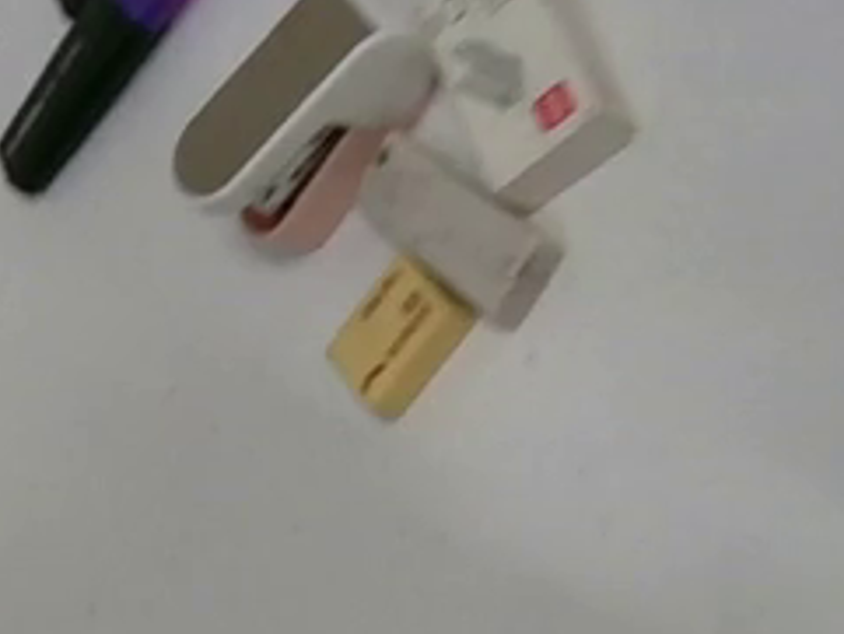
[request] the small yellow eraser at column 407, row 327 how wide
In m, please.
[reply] Roughly 0.03 metres.
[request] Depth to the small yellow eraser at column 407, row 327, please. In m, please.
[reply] Roughly 0.31 metres.
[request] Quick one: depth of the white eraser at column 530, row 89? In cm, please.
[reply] Roughly 29 centimetres.
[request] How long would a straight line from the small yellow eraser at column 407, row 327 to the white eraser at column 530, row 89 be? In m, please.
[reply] Roughly 0.06 metres.
